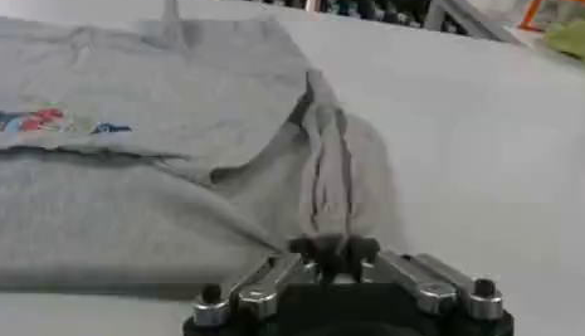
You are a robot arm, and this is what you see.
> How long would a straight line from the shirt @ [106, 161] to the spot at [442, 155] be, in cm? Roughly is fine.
29 cm
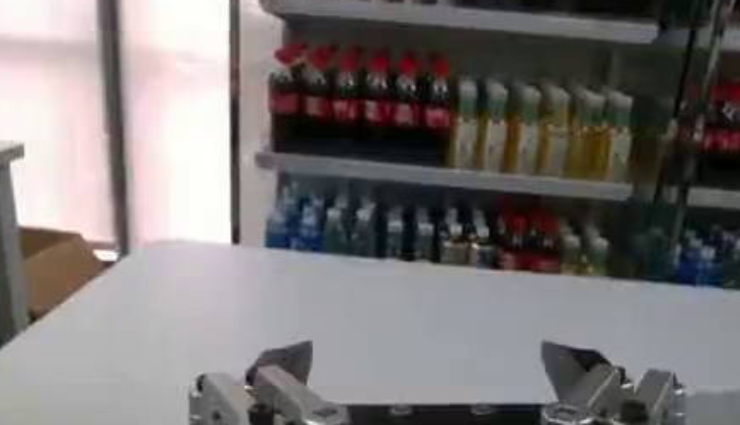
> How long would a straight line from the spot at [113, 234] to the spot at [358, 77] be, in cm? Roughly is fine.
130 cm
